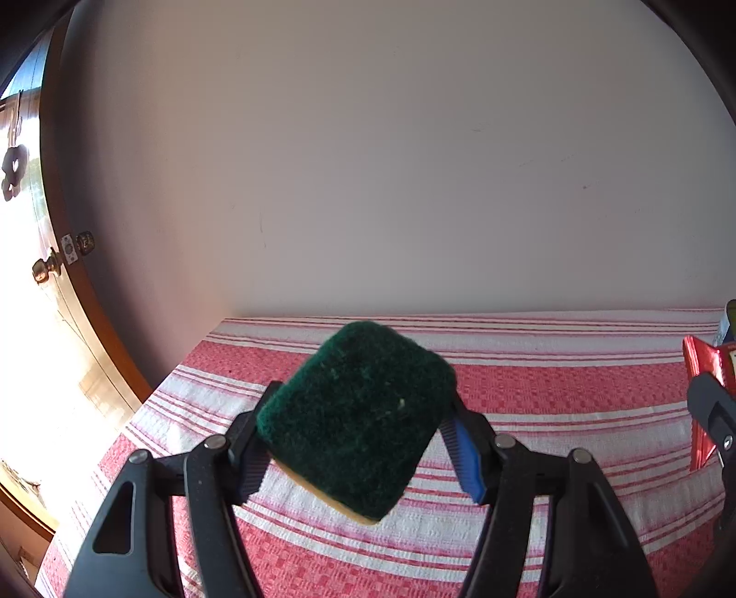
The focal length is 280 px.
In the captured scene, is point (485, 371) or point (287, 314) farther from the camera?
point (287, 314)

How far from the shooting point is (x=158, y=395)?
256 mm

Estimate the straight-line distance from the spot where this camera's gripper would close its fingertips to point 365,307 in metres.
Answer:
0.218

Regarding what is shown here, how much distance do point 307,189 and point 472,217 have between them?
0.587 ft

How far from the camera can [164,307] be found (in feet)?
1.510

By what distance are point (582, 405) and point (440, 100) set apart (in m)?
0.294

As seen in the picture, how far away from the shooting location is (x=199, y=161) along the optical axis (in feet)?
0.953

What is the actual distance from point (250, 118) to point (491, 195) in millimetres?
280

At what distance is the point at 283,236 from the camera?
1.057ft

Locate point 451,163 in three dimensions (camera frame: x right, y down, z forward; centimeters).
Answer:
(8.9, -14.6, 23.4)

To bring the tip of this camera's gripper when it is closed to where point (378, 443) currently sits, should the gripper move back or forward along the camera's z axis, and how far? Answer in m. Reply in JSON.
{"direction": "back", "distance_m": 0.046}

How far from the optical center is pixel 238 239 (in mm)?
340

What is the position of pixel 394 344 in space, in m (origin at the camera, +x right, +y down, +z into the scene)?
(0.013, 0.012, 0.107)

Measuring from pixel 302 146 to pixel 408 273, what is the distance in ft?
0.604

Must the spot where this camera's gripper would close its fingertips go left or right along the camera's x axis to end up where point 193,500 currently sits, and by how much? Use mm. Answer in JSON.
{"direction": "left", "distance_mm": 40}

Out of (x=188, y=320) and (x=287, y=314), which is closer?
(x=287, y=314)

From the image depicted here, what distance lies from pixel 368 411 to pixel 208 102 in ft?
1.281

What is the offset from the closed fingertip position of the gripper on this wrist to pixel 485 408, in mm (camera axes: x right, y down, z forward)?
(94, 35, 56)

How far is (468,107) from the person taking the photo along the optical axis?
0.651ft

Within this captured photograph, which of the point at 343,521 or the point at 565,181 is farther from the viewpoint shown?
the point at 565,181

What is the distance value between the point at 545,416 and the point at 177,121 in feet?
1.740

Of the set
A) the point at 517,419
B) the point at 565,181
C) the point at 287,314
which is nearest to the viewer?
the point at 517,419

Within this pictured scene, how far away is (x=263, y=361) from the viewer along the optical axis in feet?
0.938

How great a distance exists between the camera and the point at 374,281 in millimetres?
324

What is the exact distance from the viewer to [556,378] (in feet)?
0.625

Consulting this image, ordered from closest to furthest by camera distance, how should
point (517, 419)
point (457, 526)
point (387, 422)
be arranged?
point (387, 422)
point (457, 526)
point (517, 419)

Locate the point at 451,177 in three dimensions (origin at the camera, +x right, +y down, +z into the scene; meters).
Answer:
(0.090, -0.134, 0.242)
